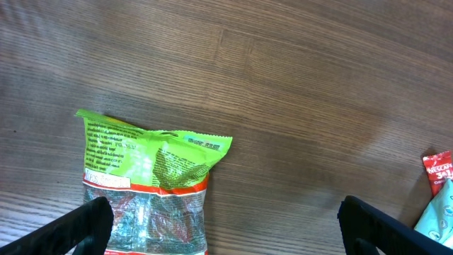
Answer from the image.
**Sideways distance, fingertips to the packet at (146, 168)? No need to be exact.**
Left 7 centimeters

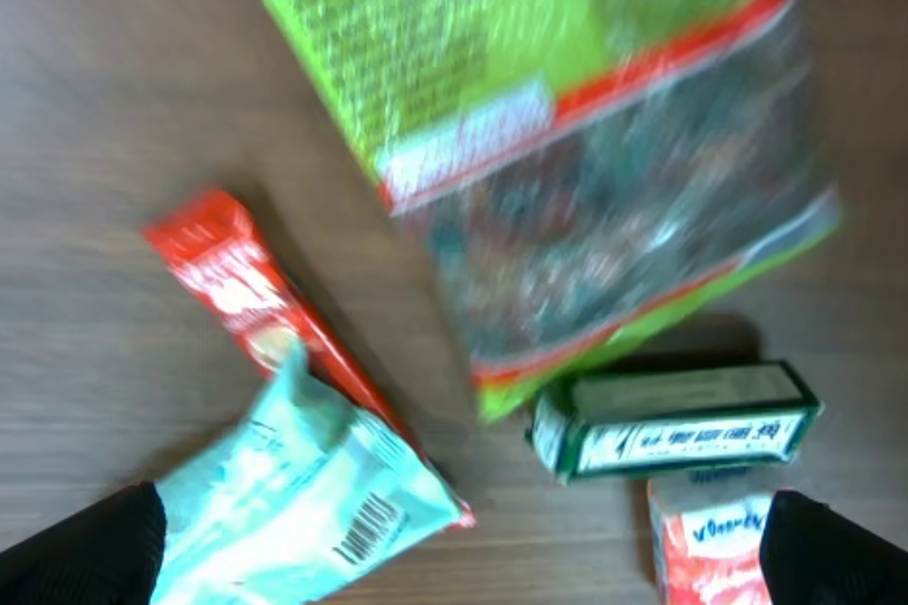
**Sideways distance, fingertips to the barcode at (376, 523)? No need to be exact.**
Left 3 centimeters

